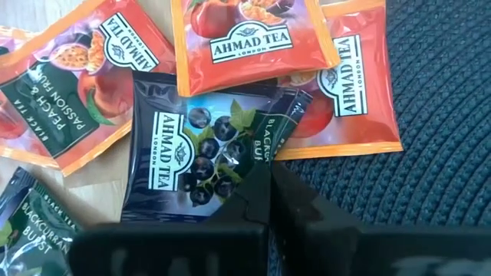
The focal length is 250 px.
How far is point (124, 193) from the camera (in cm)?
10.3
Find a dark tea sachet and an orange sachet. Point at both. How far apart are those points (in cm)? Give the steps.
Dark tea sachet: at (40, 229), depth ≈ 10.5 cm
Orange sachet: at (248, 41), depth ≈ 9.3 cm
Offset across the image ≈ 11.5 cm
Depth offset = 10.5 - 9.3 = 1.2 cm
Total distance = sqrt(offset across the image^2 + depth offset^2) = sqrt(11.5^2 + 1.2^2) = 11.6 cm
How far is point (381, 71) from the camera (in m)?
0.09
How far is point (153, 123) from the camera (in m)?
0.09
